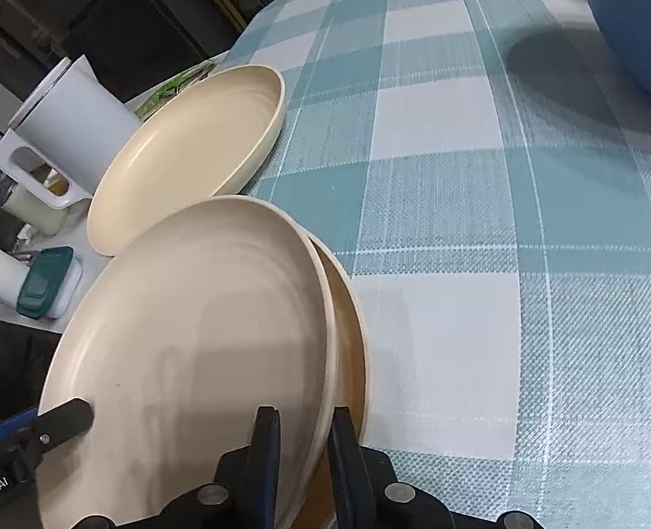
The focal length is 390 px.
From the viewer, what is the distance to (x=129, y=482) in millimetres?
141

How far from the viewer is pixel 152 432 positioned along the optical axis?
0.154m

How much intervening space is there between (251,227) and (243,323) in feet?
0.148

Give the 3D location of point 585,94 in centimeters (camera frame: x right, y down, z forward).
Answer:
(16.0, -11.2, 18.5)

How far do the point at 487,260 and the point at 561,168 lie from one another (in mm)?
70

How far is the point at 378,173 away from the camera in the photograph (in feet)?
0.702

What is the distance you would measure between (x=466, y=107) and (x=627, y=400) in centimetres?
18.2

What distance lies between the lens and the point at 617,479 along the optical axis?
0.095 m

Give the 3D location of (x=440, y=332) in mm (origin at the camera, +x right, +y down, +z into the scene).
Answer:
(48, 27, 154)

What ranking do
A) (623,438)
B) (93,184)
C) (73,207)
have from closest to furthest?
(623,438), (93,184), (73,207)

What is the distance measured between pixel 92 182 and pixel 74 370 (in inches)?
16.98

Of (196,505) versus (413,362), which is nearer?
(196,505)

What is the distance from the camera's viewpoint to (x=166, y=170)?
0.318 metres

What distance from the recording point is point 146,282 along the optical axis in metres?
0.213

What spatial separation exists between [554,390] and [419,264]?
82 mm

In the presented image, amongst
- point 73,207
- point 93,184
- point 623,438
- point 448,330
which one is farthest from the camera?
point 73,207

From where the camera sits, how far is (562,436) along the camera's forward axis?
0.371ft

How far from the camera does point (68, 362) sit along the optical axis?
19.4cm

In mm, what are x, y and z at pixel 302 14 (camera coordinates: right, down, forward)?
(-22, -313, 411)

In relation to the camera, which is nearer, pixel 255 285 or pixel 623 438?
pixel 623 438

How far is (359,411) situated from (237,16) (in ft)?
6.338

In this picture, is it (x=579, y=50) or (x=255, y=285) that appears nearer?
(x=255, y=285)

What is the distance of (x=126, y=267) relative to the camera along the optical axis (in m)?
0.213
